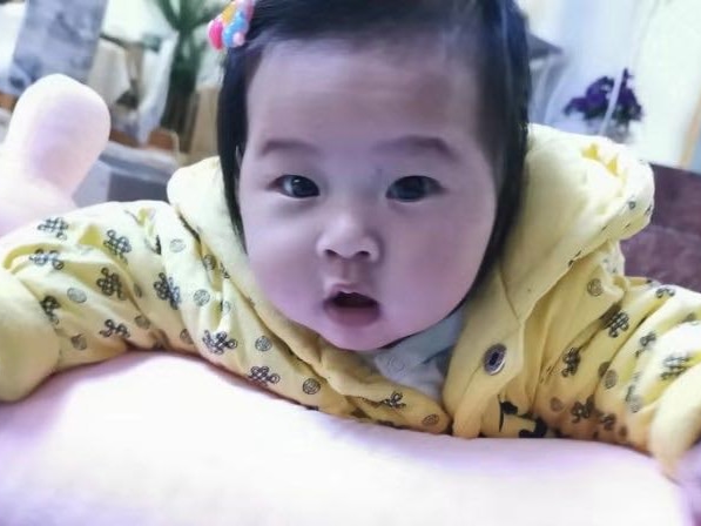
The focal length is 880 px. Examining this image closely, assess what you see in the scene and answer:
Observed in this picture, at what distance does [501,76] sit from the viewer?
560mm

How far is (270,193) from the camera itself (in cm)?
55

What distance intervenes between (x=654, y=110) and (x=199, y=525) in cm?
215

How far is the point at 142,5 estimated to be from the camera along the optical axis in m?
2.51

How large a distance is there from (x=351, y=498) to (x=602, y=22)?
199 cm

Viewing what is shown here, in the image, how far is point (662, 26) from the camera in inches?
89.3

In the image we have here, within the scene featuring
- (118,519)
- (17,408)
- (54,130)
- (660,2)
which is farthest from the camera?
(660,2)

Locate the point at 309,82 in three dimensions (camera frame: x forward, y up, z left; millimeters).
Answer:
(523, 106, 24)

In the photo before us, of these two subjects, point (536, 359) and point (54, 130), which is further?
point (54, 130)

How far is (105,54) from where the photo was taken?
7.80 ft

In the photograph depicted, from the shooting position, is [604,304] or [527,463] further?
[604,304]

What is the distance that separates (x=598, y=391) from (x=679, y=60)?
6.49ft

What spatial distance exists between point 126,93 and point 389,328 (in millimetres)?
2043

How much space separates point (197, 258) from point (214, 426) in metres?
0.18

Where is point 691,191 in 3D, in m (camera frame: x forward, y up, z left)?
(1.67, 0.14, -0.65)

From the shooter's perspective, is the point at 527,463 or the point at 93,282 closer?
the point at 527,463

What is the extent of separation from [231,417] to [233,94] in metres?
0.22

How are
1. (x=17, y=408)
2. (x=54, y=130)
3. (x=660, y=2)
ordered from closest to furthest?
(x=17, y=408)
(x=54, y=130)
(x=660, y=2)

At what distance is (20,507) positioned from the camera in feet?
1.57

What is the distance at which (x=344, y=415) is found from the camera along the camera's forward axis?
599 mm

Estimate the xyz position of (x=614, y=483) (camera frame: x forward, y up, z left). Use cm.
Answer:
(46, -12, -14)

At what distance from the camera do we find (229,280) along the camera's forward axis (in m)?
0.64

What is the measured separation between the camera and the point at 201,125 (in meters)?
2.48
